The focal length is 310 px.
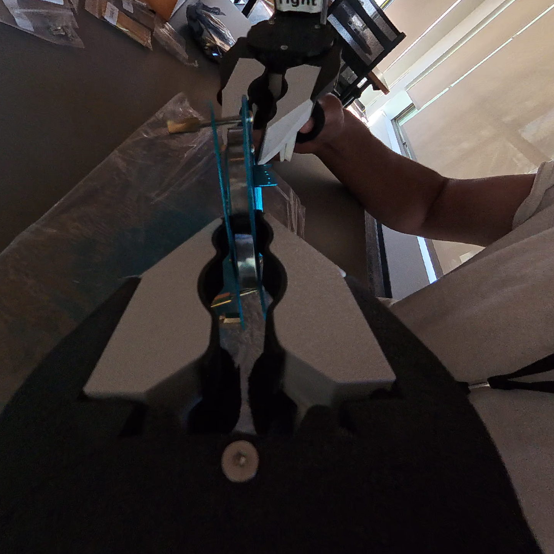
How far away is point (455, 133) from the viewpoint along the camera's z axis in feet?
10.48

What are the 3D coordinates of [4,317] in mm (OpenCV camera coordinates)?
(-108, 16, 113)

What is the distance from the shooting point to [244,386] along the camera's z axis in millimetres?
185

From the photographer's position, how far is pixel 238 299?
138 millimetres

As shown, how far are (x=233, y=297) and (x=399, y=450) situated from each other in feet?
0.34

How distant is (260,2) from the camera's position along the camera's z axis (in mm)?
3836

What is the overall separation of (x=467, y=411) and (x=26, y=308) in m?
0.15

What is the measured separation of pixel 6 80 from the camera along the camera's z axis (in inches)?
5.94

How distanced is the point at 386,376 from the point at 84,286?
13.5 centimetres

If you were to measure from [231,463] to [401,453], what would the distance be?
0.098 ft

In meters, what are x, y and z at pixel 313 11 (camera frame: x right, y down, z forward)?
(0.029, -0.224, 0.241)

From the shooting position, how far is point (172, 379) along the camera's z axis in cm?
6.6

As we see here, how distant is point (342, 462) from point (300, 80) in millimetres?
244

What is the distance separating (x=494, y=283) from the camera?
12.98 inches

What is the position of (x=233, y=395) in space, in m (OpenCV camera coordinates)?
(-0.026, 0.063, 0.175)

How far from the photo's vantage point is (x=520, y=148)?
2.48 metres

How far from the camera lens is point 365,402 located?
0.222 ft
